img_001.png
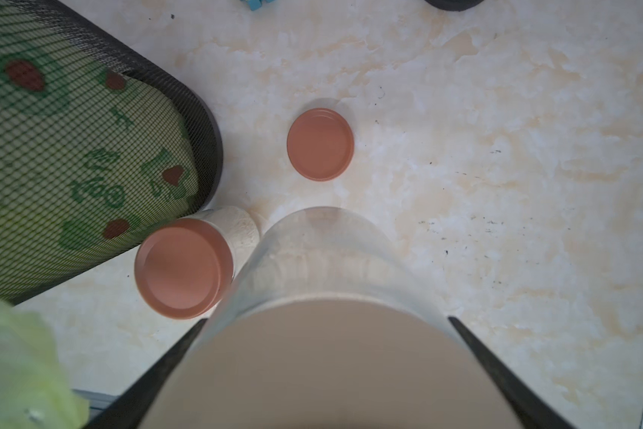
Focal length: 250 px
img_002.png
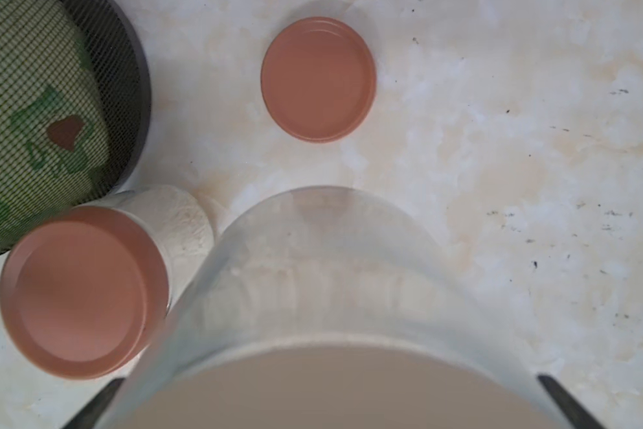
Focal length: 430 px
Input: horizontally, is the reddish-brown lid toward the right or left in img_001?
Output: left
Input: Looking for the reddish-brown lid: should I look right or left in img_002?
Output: left
